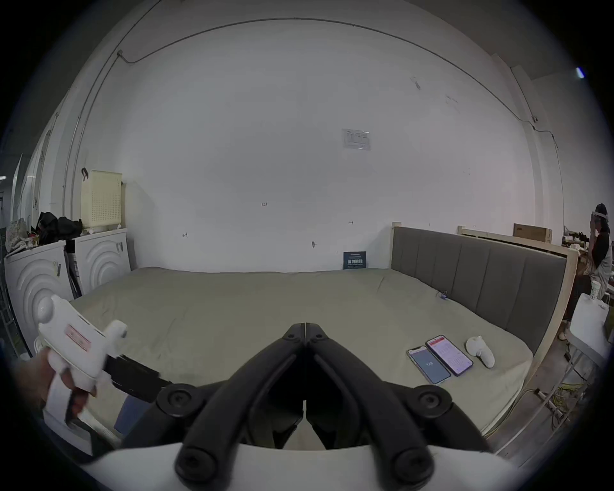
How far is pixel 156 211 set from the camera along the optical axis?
1.125 m

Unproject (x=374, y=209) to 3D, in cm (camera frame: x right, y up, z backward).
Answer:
(50.3, 27.3, -127.8)

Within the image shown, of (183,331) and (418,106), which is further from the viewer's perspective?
(418,106)

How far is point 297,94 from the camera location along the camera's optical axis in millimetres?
1083

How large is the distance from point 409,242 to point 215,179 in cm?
137.6

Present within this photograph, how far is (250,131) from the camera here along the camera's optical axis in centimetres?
110.8

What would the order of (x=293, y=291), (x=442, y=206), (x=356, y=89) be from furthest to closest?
(x=442, y=206) → (x=356, y=89) → (x=293, y=291)

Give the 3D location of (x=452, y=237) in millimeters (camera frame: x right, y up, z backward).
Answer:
(658, 37, -656)

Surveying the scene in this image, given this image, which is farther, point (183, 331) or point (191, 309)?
point (191, 309)

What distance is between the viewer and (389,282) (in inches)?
36.25

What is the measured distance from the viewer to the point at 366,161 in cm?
122.0

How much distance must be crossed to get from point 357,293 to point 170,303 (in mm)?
880

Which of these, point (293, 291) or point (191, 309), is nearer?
point (191, 309)

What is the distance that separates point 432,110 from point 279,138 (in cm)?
156.2

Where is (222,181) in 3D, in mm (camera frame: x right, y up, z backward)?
(-600, 460, -1150)

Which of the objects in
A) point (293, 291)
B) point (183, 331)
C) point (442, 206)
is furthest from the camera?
point (442, 206)

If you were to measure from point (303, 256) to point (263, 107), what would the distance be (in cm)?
116.8

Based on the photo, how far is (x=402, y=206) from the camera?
1295 millimetres

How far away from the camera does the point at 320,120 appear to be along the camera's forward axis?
1.141 meters

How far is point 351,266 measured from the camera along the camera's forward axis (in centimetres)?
132.4

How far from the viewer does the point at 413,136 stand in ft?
3.977

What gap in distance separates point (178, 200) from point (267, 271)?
88.5 cm

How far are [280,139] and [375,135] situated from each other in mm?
732
